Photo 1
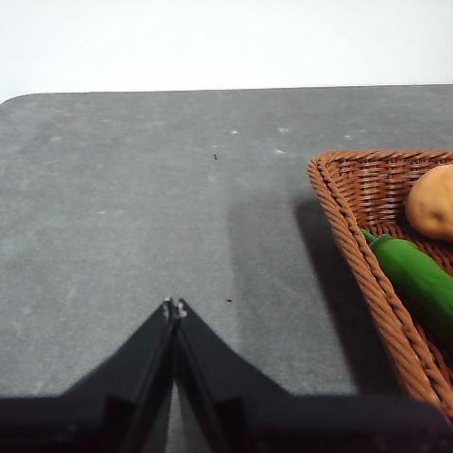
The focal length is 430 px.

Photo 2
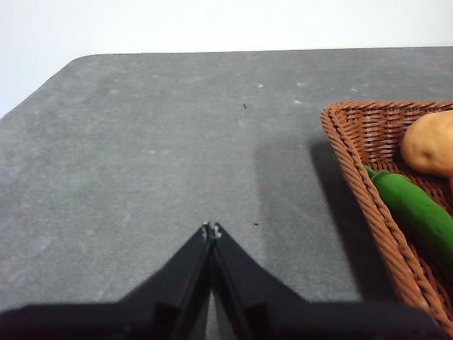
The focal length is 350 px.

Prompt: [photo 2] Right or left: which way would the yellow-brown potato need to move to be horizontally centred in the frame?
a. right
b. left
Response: b. left

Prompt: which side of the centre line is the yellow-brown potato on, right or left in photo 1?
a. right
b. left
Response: a. right

